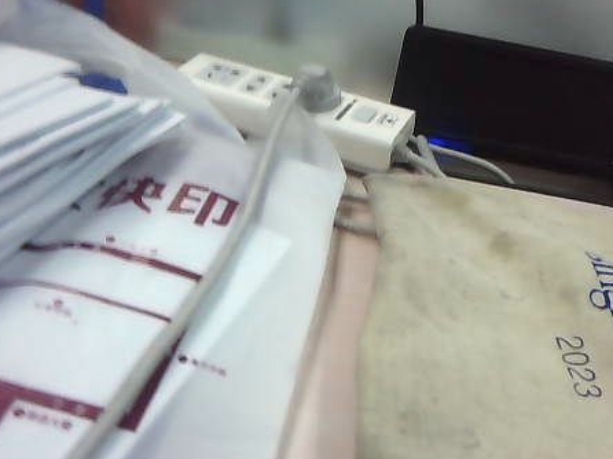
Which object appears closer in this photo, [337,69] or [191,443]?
[191,443]

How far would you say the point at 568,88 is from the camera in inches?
22.44

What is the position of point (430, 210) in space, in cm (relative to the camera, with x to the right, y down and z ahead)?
(7.9, -1.2, 39.1)

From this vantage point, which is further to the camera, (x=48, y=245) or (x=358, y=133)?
(x=358, y=133)

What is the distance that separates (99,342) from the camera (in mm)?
265

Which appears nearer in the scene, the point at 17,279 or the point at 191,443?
the point at 191,443

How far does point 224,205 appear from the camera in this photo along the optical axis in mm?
362

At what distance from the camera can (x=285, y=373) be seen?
28.2cm

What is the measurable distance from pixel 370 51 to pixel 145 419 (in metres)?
0.479

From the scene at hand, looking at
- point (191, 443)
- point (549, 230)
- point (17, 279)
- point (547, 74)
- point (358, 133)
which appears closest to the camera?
point (191, 443)

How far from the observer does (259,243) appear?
0.343m

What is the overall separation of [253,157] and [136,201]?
0.091 metres

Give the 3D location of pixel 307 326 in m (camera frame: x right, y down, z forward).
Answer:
(0.000, 0.048, 0.309)

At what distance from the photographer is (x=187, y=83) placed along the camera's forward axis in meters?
0.497

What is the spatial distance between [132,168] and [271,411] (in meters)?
0.180

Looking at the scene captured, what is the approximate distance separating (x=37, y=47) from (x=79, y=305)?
0.842ft

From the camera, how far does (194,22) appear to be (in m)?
0.644

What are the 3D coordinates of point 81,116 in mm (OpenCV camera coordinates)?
(-115, -58, 331)

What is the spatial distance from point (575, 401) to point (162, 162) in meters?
0.263

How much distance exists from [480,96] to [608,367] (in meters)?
0.353

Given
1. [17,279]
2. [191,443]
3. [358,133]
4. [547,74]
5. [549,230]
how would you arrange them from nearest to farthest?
1. [191,443]
2. [17,279]
3. [549,230]
4. [358,133]
5. [547,74]

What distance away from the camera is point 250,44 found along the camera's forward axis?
2.125 feet

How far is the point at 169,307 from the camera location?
0.289m
